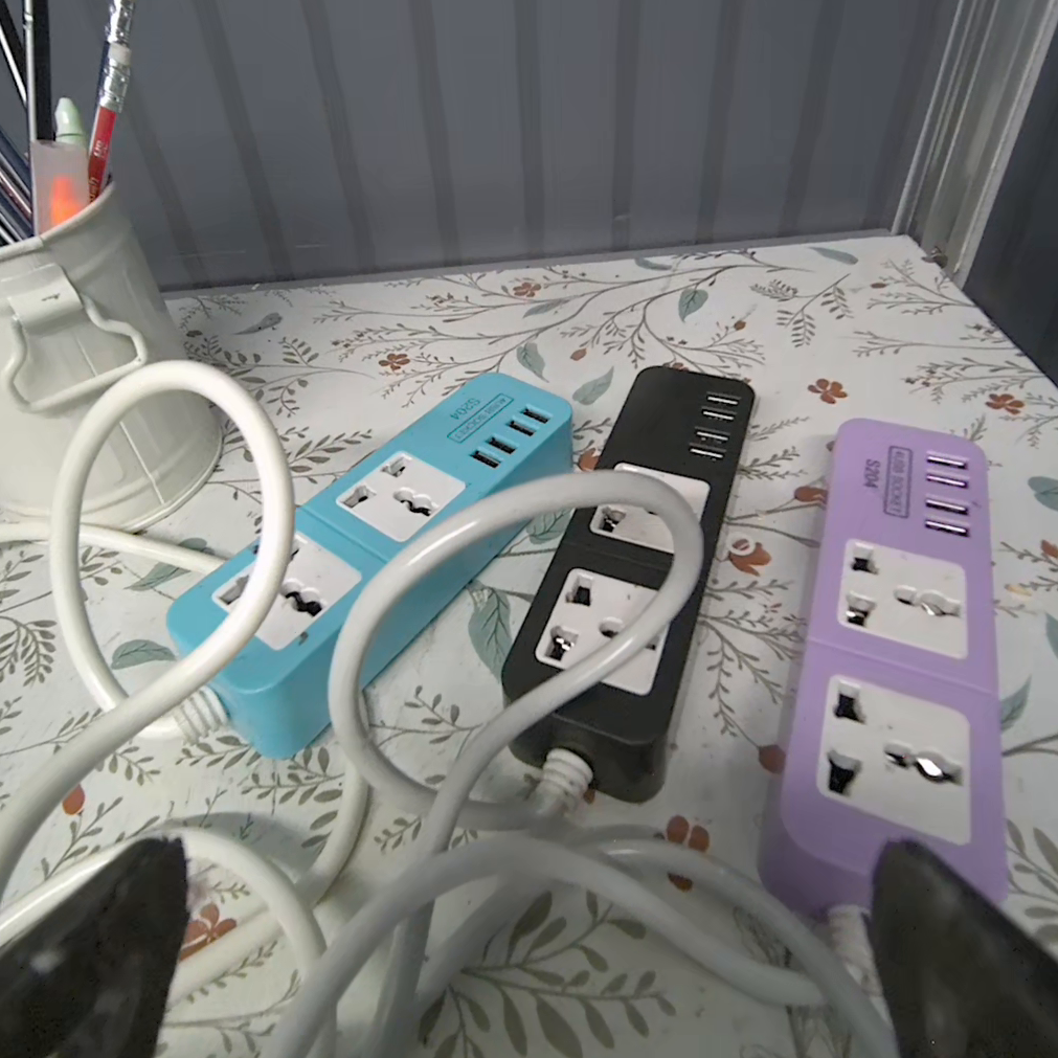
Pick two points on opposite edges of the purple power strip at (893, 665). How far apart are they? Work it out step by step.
True size: about 5.2 cm
Opposite edges: (798, 667), (997, 664)
Size in pixels = sqrt((997 - 798)^2 + (667 - 664)^2) = 199 px
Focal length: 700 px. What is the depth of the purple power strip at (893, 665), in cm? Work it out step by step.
Distance from the camera = focal length * true size / size in pixels = 700 * 5.2 / 199 = 18.3 cm
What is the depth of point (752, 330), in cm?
36.1
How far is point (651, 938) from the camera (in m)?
0.177
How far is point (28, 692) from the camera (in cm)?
23.7
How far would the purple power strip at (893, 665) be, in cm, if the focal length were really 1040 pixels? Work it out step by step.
Distance from the camera = focal length * true size / size in pixels = 1040 * 5.2 / 199 = 27.2 cm
